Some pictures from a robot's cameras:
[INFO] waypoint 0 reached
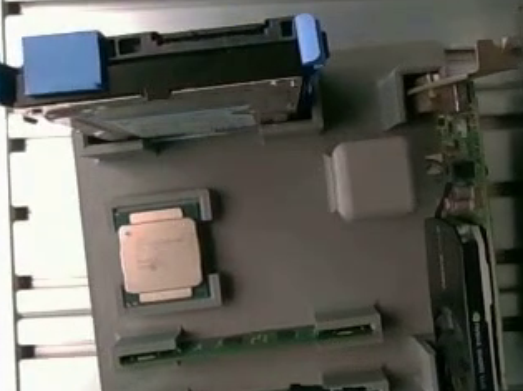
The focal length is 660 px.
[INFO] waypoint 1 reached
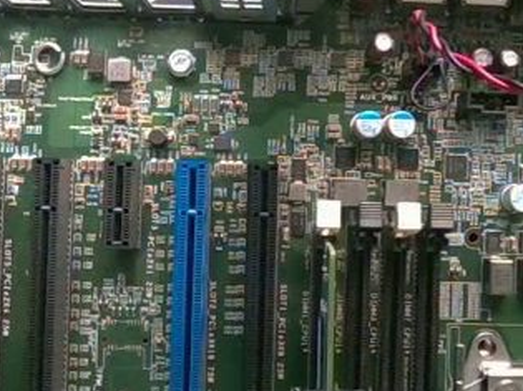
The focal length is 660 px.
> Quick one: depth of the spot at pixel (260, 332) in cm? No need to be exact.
19 centimetres
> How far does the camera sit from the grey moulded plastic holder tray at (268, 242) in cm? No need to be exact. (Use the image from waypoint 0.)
37 centimetres
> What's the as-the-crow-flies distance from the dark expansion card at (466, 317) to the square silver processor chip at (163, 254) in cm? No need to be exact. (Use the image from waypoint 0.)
16 centimetres
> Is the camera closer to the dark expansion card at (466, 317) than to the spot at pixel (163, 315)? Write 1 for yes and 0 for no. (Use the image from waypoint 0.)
1
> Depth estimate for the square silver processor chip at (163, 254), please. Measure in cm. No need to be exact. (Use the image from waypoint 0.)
36 centimetres
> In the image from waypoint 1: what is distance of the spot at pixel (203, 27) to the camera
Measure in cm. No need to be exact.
20 centimetres
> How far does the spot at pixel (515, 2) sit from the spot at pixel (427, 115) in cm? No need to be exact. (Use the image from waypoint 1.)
4 centimetres
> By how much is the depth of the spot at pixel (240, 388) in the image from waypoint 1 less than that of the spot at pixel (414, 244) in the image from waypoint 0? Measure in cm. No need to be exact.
17 centimetres
